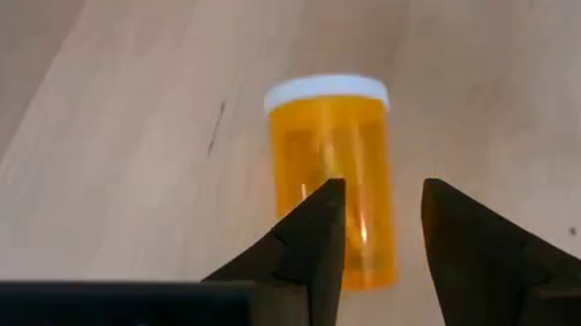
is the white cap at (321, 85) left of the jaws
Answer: Yes
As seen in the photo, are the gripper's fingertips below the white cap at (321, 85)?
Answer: Yes
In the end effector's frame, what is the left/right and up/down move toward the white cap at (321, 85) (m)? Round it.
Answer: 0.02 meters left, 0.02 meters up
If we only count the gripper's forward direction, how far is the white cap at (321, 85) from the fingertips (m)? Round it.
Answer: 0.04 meters
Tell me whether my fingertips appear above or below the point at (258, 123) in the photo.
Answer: Below
